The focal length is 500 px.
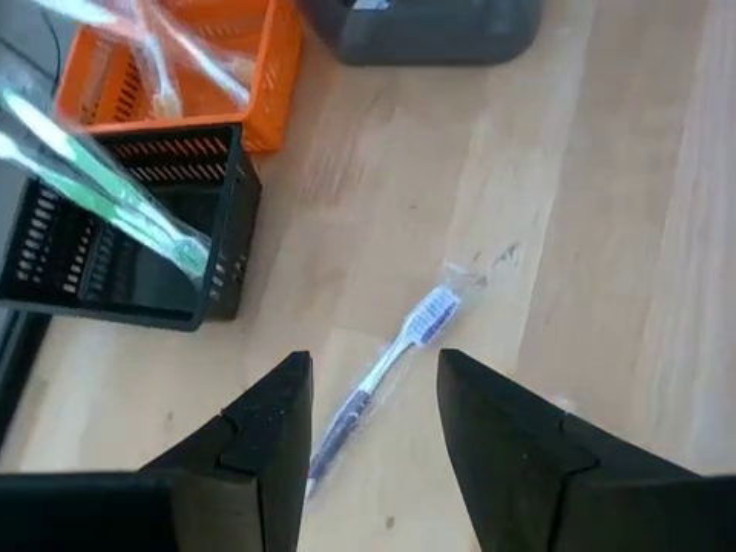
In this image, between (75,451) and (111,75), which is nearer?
(75,451)

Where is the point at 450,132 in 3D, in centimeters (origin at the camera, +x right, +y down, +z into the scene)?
(4.4, -7.7, 27.3)

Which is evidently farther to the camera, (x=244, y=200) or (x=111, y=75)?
(x=111, y=75)

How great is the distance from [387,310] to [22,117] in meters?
0.249

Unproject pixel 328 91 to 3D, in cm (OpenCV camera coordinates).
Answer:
(-2.5, -11.4, 30.5)

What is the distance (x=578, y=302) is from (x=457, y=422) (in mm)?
160

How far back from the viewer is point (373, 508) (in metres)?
0.234

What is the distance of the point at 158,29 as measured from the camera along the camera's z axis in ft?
0.963

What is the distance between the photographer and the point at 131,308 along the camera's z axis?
29.6cm

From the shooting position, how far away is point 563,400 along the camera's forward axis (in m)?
0.223

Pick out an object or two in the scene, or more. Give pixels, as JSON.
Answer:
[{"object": "black bin", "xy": [123, 230]}]

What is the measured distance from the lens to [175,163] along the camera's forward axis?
292 mm

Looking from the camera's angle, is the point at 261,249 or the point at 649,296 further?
the point at 261,249

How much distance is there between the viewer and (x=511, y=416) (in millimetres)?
75

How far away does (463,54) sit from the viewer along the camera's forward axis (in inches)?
10.65

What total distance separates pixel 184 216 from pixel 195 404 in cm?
11.8

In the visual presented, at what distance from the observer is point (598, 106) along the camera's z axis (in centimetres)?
25.3

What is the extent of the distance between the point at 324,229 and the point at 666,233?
0.540 ft
